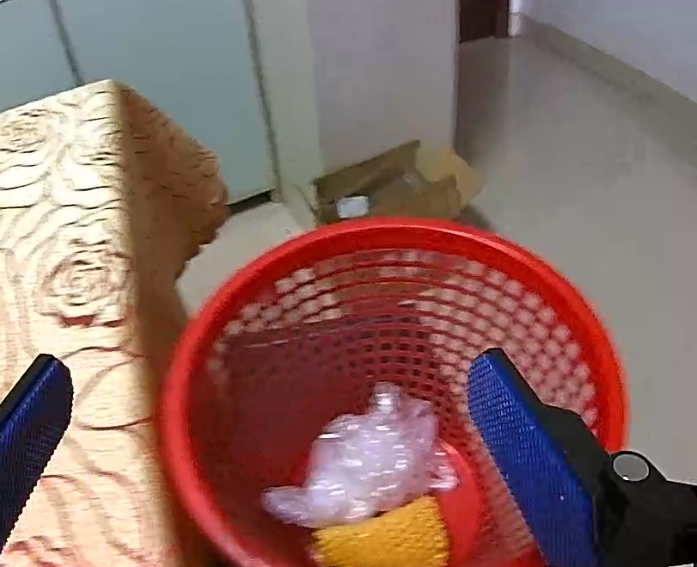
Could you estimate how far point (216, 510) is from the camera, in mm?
185 mm.

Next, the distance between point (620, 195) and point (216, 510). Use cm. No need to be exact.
144 cm.

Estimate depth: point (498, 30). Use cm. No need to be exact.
208 cm.

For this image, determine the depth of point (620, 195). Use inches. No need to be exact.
52 in.

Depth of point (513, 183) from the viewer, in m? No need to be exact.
1.39 m.

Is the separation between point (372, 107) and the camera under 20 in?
No.

